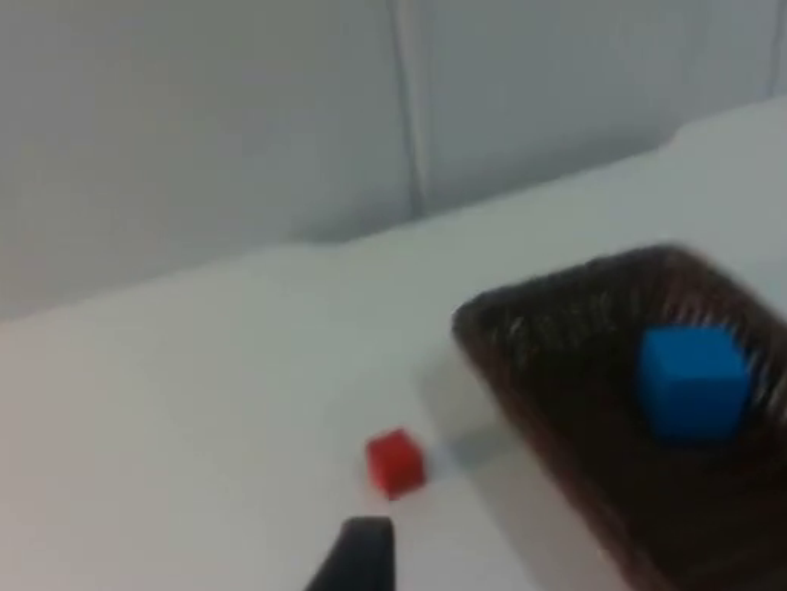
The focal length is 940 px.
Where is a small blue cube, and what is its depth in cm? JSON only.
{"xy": [694, 380], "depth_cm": 55.2}
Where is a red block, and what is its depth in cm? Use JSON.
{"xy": [394, 458], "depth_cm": 56.9}
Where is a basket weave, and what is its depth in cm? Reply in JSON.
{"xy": [758, 541], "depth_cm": 52.6}
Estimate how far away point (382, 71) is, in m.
0.773
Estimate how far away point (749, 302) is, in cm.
60.6
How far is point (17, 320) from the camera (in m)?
0.761
